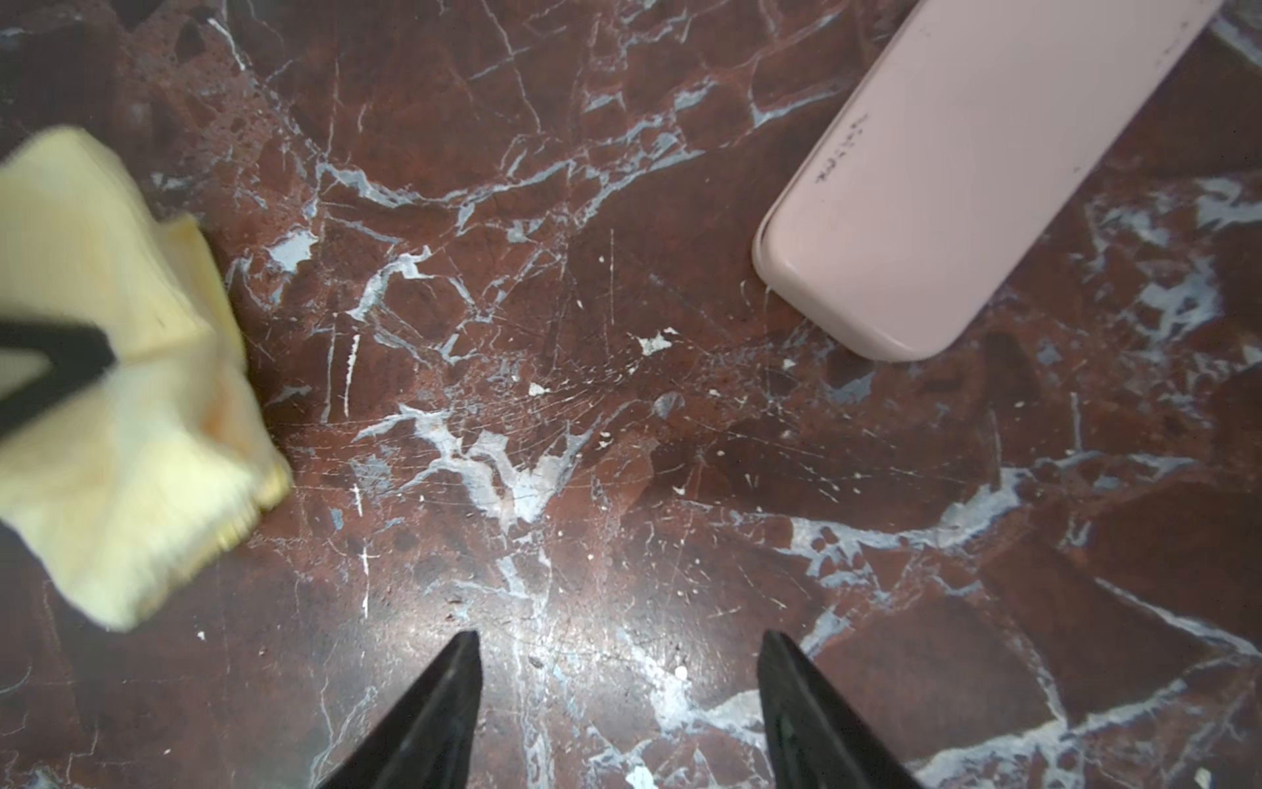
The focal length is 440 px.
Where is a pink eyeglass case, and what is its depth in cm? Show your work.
Pixel: (957, 171)
Edges: (881, 53), (1067, 200)
Size in pixels = sqrt((1067 - 881)^2 + (200 - 53)^2) = 237 px
Physical size ≈ 7.0 cm
Depth = focal length * physical size / size in pixels = 440 * 7.0 / 237 = 13.0 cm
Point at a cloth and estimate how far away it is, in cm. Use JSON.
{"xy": [123, 423], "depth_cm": 14.9}
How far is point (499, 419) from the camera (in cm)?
18.0
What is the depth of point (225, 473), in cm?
14.4
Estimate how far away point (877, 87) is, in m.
0.138
